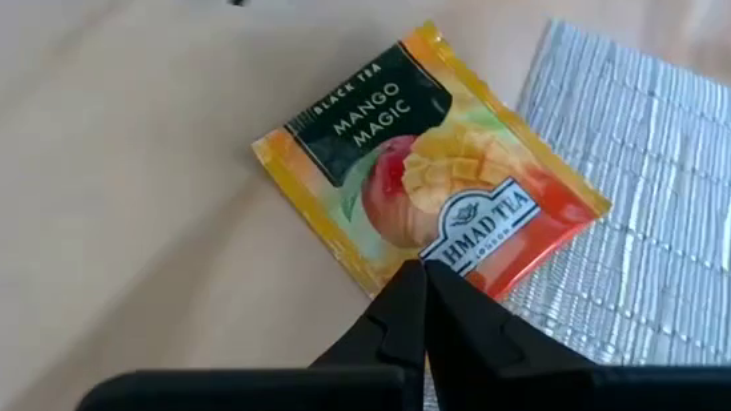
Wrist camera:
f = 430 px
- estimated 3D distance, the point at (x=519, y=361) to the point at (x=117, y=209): 0.157 metres
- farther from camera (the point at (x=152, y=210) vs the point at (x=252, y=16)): the point at (x=252, y=16)
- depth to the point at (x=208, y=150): 0.175 metres
